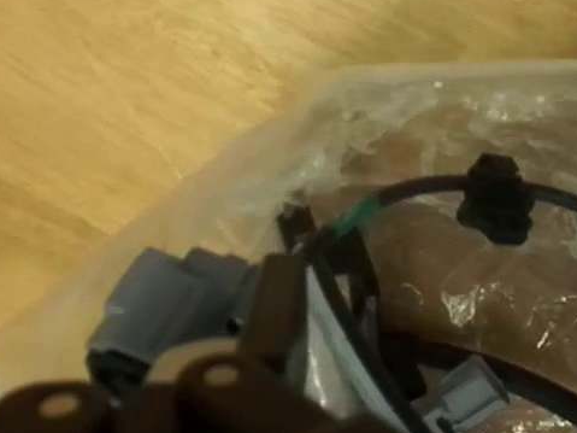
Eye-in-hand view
Has point [510, 276] got more than 20 inches of space between it and the camera? -> no
Which is nearest the camera out of point [542, 267] and point [24, 334]? -> point [542, 267]
What's the range from the camera to point [99, 186], in inches? Round it. Don't use digits. -> eleven inches
What depth would a depth sensor at the camera report for point [419, 87], in inches? Round it. Don't use digits. -> ten inches
For this image, determine the depth of point [500, 148]. I need it in inches. Round it. Don't use digits. -> ten inches
